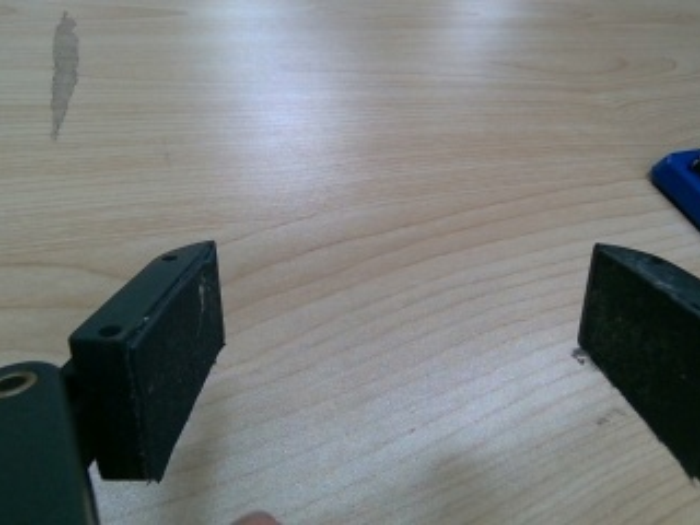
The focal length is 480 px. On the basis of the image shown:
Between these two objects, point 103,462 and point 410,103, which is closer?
point 103,462

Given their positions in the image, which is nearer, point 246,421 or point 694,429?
point 694,429

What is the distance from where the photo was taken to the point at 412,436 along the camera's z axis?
11.6 centimetres

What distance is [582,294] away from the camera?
0.156m

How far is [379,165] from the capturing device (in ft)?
0.594

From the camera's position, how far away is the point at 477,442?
11.7 centimetres

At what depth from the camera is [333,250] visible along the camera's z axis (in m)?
0.149

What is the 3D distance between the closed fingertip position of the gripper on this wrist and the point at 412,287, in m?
0.034

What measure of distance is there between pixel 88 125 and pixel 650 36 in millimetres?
355

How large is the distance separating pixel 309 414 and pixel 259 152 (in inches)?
3.94

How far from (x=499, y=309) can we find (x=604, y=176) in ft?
0.329

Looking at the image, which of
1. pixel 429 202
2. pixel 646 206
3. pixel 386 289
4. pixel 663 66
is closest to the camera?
pixel 386 289

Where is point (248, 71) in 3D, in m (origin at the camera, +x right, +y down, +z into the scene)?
(-0.045, -0.084, 0.207)

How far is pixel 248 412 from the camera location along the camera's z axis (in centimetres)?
11.2

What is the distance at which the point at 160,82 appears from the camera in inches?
7.54

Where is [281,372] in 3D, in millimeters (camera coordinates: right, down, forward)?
(-17, 28, 120)

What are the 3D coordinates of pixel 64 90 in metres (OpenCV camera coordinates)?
(-0.107, -0.065, 0.177)

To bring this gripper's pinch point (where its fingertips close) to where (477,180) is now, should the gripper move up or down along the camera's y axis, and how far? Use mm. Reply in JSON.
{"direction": "up", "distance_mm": 39}

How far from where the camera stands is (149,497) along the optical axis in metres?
0.098

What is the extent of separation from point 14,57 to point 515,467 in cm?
22.7

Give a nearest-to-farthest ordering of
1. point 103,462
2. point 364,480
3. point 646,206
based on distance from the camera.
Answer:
1. point 103,462
2. point 364,480
3. point 646,206

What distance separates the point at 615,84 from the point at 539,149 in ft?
0.333

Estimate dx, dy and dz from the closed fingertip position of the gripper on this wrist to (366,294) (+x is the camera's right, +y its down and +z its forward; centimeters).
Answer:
(-0.6, 0.3, 2.8)

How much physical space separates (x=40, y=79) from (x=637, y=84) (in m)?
0.300

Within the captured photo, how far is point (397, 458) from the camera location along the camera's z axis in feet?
0.365

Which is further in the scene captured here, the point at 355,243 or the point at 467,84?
the point at 467,84

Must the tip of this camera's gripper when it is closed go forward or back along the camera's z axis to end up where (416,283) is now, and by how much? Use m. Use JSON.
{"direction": "forward", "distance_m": 0.035}
